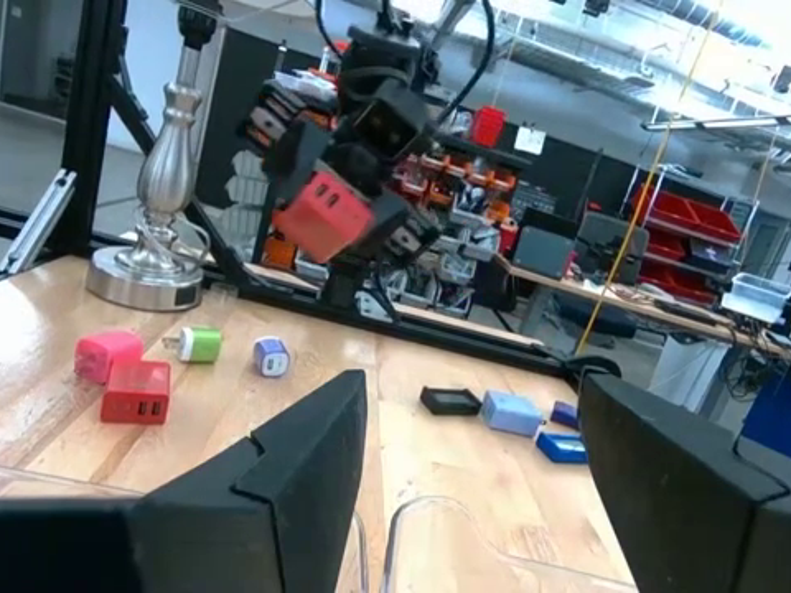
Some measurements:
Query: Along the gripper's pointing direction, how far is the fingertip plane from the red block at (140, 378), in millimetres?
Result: Around 257 mm to go.
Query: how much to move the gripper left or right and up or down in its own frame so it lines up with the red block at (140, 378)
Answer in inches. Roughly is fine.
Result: Move the gripper 9 in left and 6 in down.
